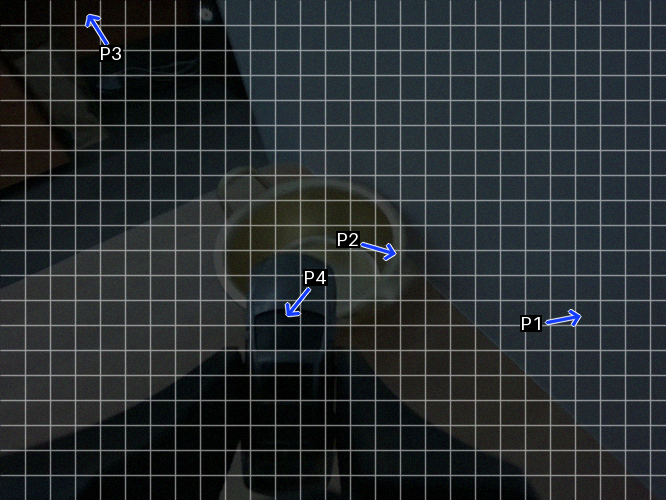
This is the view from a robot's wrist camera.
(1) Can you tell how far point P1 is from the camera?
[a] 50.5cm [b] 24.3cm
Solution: [b]
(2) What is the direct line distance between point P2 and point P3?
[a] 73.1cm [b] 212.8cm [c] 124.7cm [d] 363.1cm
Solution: [b]
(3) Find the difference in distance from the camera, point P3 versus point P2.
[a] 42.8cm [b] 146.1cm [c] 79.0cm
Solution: [b]
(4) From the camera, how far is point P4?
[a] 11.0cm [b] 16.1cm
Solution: [a]
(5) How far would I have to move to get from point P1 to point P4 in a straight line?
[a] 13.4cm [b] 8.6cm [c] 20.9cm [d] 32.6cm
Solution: [c]
